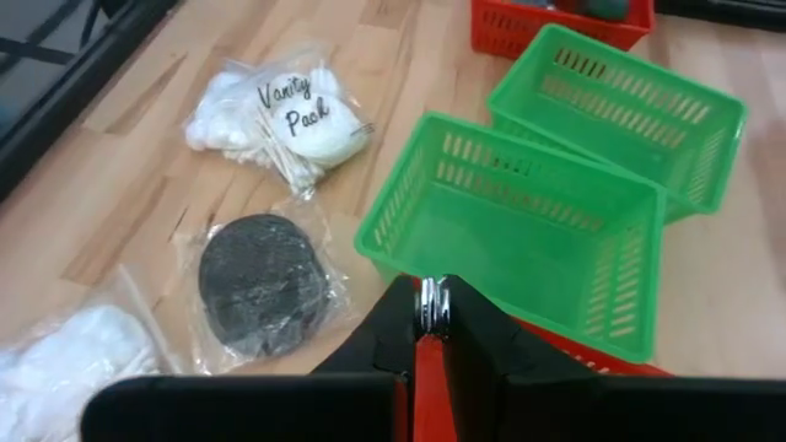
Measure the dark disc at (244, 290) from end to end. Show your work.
True span ~ 7.3 cm
Opposite edges: (204, 303), (320, 267)
Span in pixels = sqrt((320 - 204)**2 + (303 - 267)**2) = 121 px
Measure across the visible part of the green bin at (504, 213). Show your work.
True span ~ 15.2 cm
Opposite edges: (384, 185), (657, 275)
Span in pixels = sqrt((657 - 384)**2 + (275 - 185)**2) = 287 px
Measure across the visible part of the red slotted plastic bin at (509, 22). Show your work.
True span ~ 14.2 cm
Opposite edges: (472, 29), (651, 29)
Span in pixels = 651 - 472 = 179 px
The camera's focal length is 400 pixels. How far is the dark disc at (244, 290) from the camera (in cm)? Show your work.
Distance from the camera = focal length * true span / span in pixels = 400 * 7.3 / 121 = 24.1 cm
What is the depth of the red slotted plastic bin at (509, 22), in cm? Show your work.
Distance from the camera = focal length * true span / span in pixels = 400 * 14.2 / 179 = 31.7 cm
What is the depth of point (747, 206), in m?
0.30
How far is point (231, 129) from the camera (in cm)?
28.5
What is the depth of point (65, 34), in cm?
163.4
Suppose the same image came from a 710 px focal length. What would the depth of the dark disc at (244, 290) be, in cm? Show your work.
Distance from the camera = focal length * true span / span in pixels = 710 * 7.3 / 121 = 42.8 cm
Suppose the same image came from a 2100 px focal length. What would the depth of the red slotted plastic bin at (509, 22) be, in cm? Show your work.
Distance from the camera = focal length * true span / span in pixels = 2100 * 14.2 / 179 = 166.6 cm
